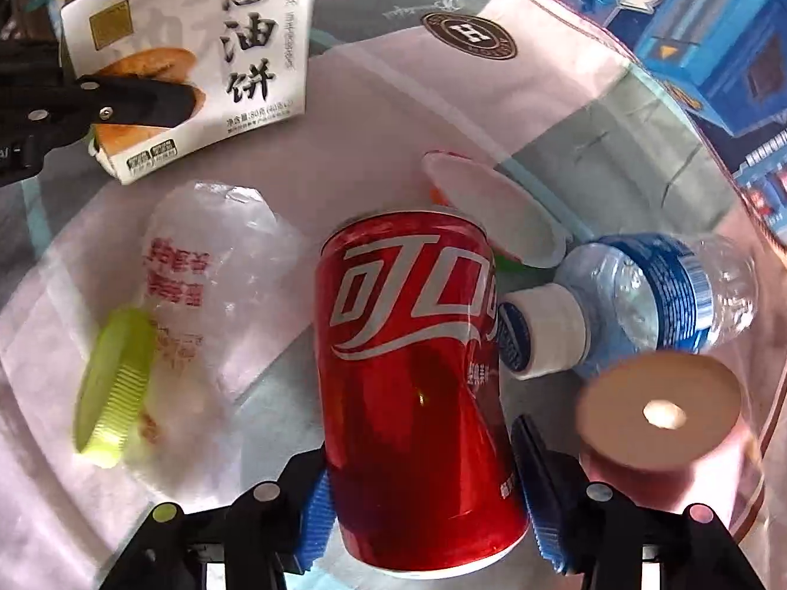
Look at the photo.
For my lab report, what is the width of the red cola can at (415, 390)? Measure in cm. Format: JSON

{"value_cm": 4.5}

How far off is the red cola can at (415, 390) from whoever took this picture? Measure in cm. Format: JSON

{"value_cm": 7.8}

